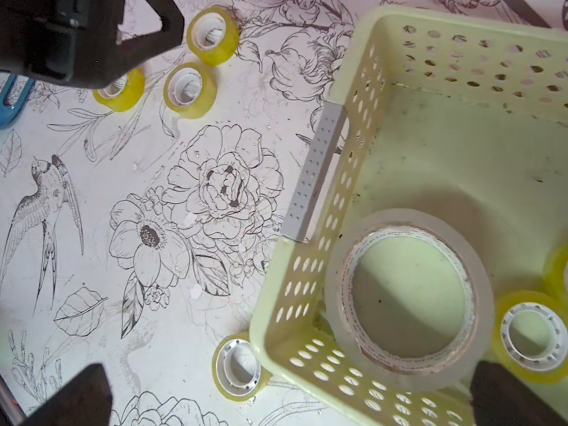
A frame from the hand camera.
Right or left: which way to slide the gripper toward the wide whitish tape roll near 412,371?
Right, judging by the image.

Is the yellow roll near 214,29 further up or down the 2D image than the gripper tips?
The yellow roll near 214,29 is further up in the 2D image.

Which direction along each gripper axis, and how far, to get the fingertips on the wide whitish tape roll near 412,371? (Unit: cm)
It's 6.7 centimetres right, 10.2 centimetres down and 8.4 centimetres forward.

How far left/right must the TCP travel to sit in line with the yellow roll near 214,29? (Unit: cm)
That's 8.0 centimetres left.

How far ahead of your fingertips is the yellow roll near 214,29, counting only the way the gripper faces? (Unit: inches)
I'd say 12.9 inches.

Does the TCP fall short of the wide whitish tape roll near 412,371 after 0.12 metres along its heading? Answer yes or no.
no

